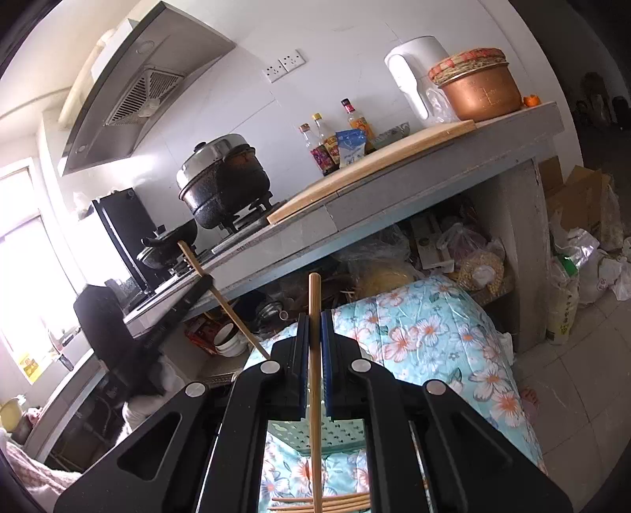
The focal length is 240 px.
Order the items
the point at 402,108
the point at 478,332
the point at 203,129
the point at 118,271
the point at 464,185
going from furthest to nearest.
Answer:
1. the point at 118,271
2. the point at 203,129
3. the point at 402,108
4. the point at 464,185
5. the point at 478,332

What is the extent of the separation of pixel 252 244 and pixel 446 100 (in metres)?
0.60

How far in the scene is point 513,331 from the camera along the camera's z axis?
57.1cm

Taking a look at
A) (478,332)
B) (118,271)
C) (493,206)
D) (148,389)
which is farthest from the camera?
(118,271)

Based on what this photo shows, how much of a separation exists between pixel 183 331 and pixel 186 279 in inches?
23.07

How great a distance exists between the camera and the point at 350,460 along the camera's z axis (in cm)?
25.8

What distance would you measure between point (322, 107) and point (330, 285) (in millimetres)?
701

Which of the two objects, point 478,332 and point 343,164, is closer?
point 478,332

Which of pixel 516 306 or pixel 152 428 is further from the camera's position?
pixel 516 306

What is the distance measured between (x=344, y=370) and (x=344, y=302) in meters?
0.68

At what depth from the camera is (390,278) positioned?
0.71m

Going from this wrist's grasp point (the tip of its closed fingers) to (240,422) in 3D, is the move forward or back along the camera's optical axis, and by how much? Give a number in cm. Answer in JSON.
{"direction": "back", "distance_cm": 7.6}

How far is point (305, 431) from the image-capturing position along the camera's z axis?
0.27 metres

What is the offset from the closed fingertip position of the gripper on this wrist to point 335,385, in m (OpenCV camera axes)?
(0.007, 0.006, -0.055)

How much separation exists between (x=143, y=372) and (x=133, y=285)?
4.300ft

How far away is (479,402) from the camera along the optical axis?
0.23 m

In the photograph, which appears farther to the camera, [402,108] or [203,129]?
[203,129]

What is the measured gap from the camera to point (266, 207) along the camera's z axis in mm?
769

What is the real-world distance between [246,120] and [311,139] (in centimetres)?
31.8

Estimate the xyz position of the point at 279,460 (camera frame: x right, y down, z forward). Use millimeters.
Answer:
(-56, 335, 302)

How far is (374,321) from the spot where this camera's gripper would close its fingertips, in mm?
375

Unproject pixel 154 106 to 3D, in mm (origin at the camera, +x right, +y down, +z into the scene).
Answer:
(-711, -692, 749)

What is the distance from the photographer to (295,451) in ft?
1.04

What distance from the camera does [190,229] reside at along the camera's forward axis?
899mm

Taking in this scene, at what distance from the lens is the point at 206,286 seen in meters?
0.24

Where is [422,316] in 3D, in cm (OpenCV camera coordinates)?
(20.9, 10.6, 42.1)

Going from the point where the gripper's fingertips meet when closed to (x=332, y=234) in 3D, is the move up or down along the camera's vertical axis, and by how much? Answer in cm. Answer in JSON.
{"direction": "up", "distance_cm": 8.6}
